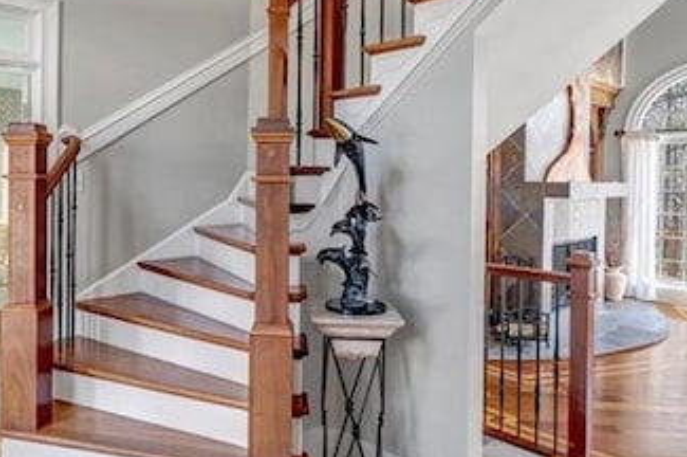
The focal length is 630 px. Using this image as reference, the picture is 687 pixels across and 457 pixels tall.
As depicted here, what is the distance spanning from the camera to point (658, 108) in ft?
24.8

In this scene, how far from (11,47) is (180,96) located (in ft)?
3.18

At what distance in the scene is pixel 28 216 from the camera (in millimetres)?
2319

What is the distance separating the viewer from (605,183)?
7.15 meters

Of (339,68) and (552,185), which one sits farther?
(552,185)

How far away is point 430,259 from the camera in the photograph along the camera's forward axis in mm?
2730

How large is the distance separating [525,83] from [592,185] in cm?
347

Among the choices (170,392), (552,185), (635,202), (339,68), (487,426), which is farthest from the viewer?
(635,202)

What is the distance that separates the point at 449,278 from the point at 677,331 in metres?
4.60

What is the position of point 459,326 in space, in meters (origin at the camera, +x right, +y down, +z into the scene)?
(0.44, 0.38, 2.67)

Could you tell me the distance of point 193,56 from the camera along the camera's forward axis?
370cm

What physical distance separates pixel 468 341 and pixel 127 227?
1.91 m

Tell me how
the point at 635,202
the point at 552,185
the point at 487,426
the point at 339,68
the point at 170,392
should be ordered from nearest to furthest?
the point at 170,392
the point at 339,68
the point at 487,426
the point at 552,185
the point at 635,202

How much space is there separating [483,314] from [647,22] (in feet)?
19.8

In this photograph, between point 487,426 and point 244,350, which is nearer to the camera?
point 244,350

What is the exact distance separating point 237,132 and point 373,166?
1.37 meters

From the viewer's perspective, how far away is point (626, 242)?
7.80m

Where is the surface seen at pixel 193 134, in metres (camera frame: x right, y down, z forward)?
(-0.92, -0.57, 3.72)

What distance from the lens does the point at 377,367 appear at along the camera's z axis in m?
2.94

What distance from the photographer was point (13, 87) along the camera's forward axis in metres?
6.55

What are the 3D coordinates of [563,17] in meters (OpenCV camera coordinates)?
(0.90, -0.89, 2.77)

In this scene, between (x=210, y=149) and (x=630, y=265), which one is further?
(x=630, y=265)

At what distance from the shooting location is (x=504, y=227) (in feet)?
19.3
